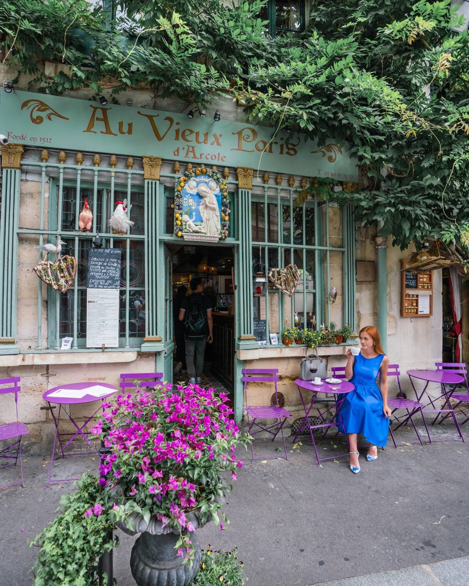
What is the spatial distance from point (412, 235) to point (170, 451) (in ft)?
14.8

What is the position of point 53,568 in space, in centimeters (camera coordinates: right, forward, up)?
(-90, 164, -137)

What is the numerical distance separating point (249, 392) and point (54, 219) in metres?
3.69

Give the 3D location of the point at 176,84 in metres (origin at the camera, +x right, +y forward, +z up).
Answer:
(-0.78, 4.37, 2.77)

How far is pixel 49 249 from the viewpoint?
13.6 feet

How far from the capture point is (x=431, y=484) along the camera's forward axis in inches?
148

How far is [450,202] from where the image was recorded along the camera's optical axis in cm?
493

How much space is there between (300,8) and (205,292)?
6.36 meters

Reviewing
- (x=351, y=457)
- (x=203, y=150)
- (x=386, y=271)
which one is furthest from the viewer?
(x=386, y=271)

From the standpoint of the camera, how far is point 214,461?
1854 mm

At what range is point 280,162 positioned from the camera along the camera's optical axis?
16.8ft

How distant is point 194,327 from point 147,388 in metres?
1.96

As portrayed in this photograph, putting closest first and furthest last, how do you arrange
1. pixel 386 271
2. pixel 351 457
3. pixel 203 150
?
pixel 351 457, pixel 203 150, pixel 386 271

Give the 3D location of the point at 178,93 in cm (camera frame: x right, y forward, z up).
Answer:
(-80, 464, 282)

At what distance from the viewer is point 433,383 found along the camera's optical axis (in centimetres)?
587

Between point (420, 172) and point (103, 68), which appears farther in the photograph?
point (420, 172)

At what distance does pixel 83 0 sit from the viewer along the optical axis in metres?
3.89

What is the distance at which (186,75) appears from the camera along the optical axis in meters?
4.29

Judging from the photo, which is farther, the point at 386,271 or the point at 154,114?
the point at 386,271

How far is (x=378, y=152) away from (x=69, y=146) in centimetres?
427

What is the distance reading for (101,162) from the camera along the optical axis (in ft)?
15.0

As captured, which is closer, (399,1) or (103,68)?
(103,68)

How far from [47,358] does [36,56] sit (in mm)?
3949
